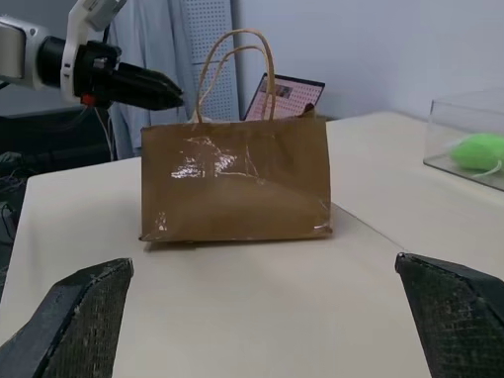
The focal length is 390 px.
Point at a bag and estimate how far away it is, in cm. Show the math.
Position in the image: (248, 179)
Edges: (142, 137), (325, 133)
Apparent size = sqrt((325 - 142)**2 + (137 - 133)**2) = 183 px
True size ~ 19.1 cm
Distance = focal length * true size / apparent size = 390 * 19.1 / 183 = 40.7 cm
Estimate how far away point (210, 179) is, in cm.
41.2
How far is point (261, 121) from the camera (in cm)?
40.3
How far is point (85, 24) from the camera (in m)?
0.347
